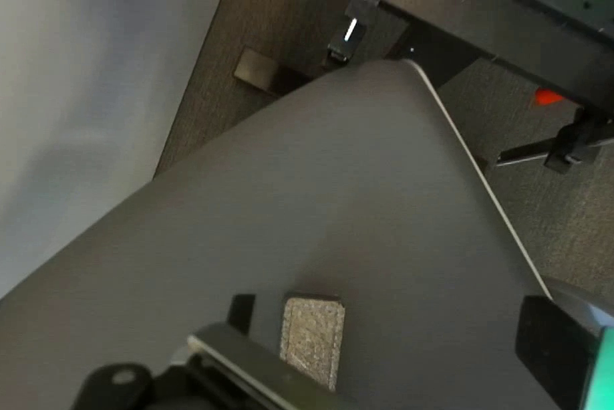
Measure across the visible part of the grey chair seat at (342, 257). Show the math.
True size ≈ 44.4 cm
Endpoints: (18, 285), (518, 242)
Apparent size = √((518 - 18)² + (285 - 242)²) = 502 px
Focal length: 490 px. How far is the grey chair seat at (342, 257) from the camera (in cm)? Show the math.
Depth = focal length × true size / apparent size = 490 × 44.4 / 502 = 43.3 cm
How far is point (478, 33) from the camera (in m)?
0.378
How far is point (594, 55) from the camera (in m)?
0.383
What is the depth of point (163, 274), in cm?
41.8
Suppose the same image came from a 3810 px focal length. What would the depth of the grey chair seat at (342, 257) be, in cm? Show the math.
Depth = focal length × true size / apparent size = 3810 × 44.4 / 502 = 337.0 cm
